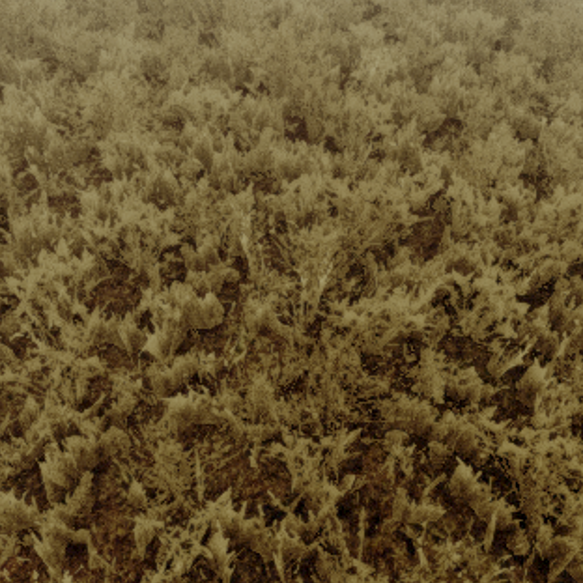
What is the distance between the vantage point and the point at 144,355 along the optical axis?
3918mm

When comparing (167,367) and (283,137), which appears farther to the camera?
(283,137)

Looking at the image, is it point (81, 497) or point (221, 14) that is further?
point (221, 14)

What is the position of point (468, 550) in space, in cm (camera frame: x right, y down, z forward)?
(94, 131, 330)

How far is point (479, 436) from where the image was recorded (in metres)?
3.59

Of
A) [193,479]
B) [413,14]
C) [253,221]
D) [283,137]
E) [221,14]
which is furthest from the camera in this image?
[413,14]

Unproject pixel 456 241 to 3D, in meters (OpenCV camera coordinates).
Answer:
(1.32, -0.40, 4.60)

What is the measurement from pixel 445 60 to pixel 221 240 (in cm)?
310

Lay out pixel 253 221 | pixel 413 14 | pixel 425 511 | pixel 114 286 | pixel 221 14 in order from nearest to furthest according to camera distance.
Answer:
pixel 425 511
pixel 114 286
pixel 253 221
pixel 221 14
pixel 413 14

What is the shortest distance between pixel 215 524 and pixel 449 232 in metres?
2.39

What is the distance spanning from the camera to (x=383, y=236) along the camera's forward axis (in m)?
4.51

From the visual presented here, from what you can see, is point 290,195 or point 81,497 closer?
point 81,497

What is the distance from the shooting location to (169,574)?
312 cm

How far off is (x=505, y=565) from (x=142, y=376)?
2.25 m

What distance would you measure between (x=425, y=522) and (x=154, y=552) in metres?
1.32

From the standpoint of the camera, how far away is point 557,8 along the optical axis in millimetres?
6394

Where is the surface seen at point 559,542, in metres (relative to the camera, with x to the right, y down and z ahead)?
(1.38, 1.26, 3.16)

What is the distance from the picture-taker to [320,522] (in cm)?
318

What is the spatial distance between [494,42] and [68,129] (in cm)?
450

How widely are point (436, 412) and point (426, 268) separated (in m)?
0.95

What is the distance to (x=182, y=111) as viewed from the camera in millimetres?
4980

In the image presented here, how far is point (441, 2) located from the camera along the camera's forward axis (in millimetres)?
6885

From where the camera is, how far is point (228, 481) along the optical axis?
351cm
